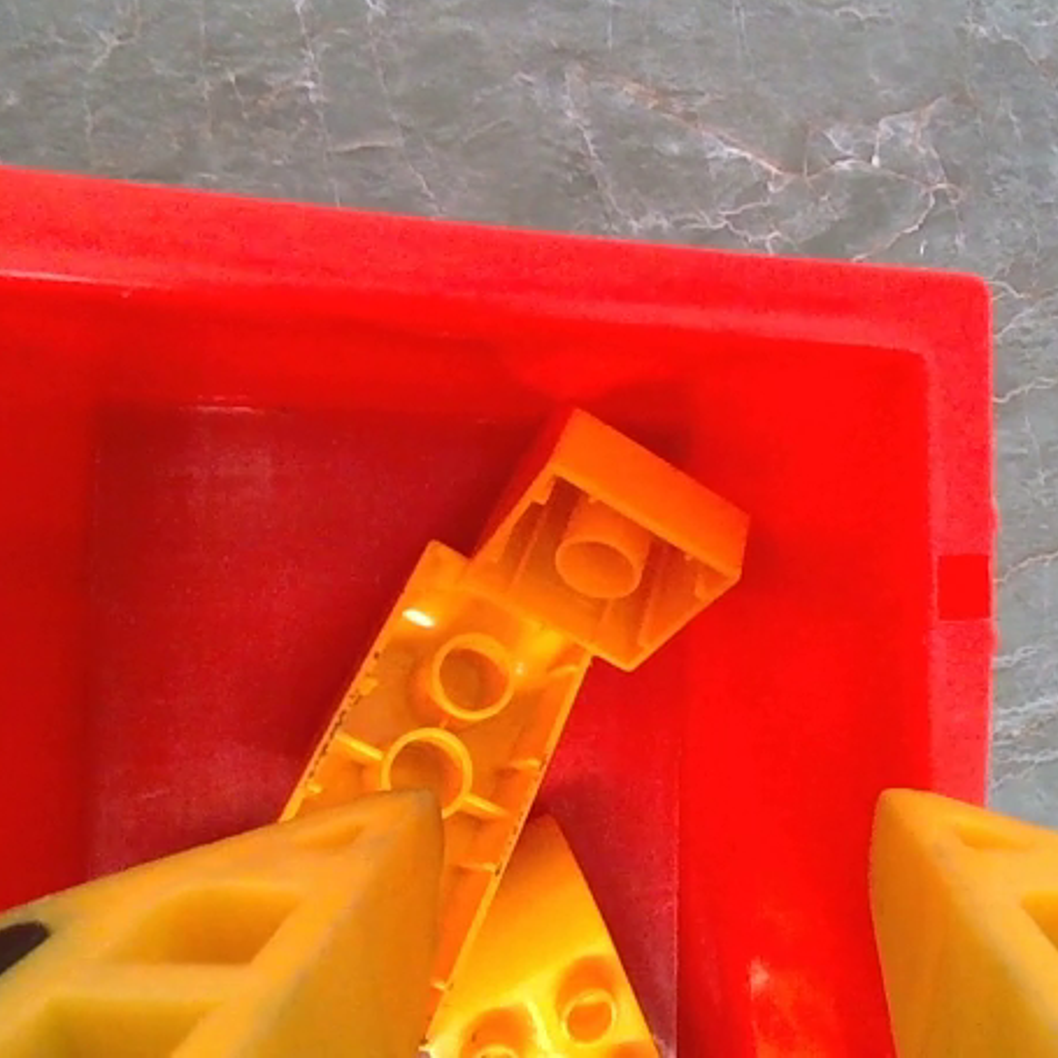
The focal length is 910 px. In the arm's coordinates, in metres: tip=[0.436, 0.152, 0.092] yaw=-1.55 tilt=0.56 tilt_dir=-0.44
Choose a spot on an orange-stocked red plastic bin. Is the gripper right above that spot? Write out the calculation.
Orange-stocked red plastic bin: pixel (201, 417)
Going straight down, the gripper lands at: (579, 736)
Error right in the picture: about -0.058 m
Error up in the picture: about 0.049 m
Picture right, in the arm's axes = (cos(yaw), sin(yaw)) = (cos(-1.55), sin(-1.55)) = (0.021, -1.000)
Picture up, in the arm's axes = (-sin(yaw), cos(yaw)) = (1.000, 0.021)
Move = error right * picture right + error up * picture up = -0.058 * (0.021, -1.000) + 0.049 * (1.000, 0.021) = (0.048, 0.059) m
Target = tip + move = (0.436, 0.152) + (0.048, 0.059) = (0.484, 0.211) m
Distance to move = sqrt(0.048^2 + 0.059^2) = 0.076 m
Lined up (within 0.02 m)? 0.076 >= 0.02, so no
